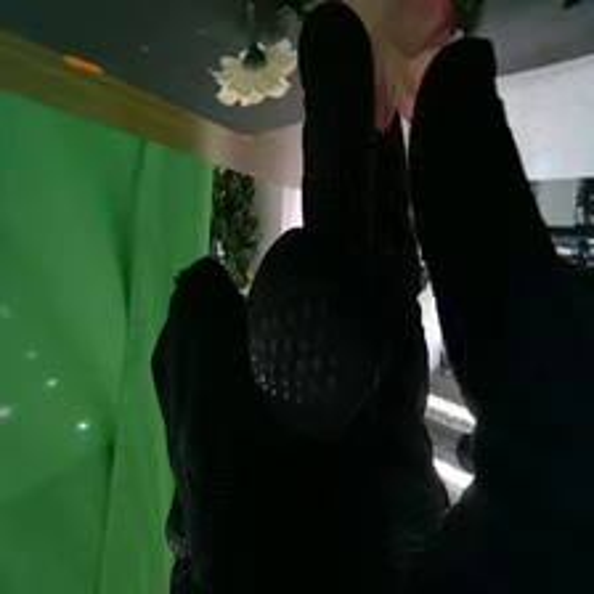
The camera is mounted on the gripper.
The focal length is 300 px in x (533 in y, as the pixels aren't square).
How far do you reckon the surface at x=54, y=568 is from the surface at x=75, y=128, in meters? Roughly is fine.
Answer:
roughly 0.86 meters
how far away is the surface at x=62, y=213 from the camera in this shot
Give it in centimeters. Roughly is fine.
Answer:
I'd say 101 centimeters.
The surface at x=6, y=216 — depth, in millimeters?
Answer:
Around 895 millimeters.
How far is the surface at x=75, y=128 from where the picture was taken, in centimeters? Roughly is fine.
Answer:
102 centimeters, roughly.
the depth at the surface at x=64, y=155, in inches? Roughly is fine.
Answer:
About 40 inches.
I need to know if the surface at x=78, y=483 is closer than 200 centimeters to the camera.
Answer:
yes
